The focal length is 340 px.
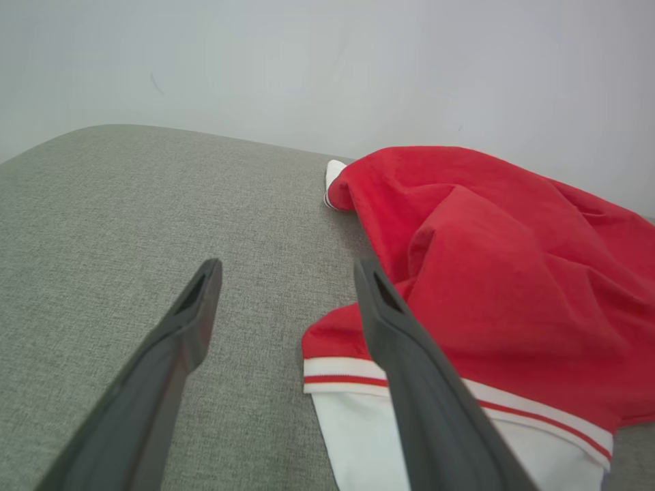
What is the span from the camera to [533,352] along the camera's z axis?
0.593 feet

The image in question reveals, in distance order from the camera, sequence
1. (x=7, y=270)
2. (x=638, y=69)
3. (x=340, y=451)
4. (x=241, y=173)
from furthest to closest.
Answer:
(x=638, y=69) > (x=241, y=173) > (x=7, y=270) > (x=340, y=451)

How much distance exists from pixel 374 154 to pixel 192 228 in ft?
0.484

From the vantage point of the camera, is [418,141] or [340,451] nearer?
[340,451]

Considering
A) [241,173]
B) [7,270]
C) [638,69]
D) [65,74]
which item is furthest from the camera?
[638,69]

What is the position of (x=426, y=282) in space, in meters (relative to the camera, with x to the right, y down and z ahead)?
(0.046, 0.018, 0.168)

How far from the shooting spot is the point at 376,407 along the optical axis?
160 mm

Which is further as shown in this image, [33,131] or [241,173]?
[33,131]

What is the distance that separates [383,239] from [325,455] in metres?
0.124

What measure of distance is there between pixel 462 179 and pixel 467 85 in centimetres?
35.8

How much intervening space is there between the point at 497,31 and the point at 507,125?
14.8 centimetres

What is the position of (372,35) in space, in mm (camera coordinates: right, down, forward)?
(67, -316, 498)

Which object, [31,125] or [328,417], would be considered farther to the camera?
[31,125]

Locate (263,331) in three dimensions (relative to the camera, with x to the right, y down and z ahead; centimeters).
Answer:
(-3.6, 4.7, 18.0)

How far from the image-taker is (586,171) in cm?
63.8

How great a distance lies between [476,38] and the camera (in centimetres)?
51.0

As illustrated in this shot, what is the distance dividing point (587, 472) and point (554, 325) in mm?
67

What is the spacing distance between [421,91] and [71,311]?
0.557m

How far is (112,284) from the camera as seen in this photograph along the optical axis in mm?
181

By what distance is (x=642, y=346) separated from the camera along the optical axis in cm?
20.6

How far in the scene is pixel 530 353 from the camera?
7.12 inches

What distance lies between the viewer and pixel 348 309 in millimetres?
171

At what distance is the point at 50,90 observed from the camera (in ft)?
1.635
